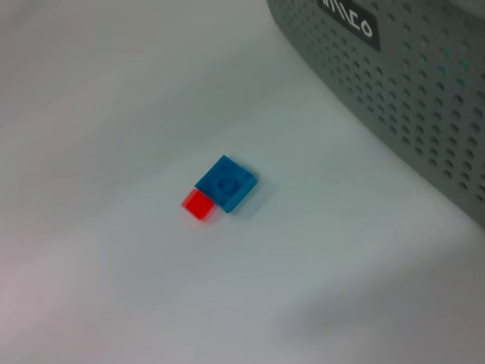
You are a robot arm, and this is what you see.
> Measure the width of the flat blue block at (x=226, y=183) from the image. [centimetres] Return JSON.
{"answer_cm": 3.4}
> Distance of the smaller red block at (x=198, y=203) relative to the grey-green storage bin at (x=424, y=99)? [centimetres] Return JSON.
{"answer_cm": 16.7}
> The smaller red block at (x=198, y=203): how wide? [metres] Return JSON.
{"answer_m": 0.019}
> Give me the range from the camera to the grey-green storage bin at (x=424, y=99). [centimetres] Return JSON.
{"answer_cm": 21.9}
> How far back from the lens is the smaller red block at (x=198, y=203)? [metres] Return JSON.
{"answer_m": 0.324}
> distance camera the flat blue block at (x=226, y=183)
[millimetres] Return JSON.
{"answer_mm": 326}
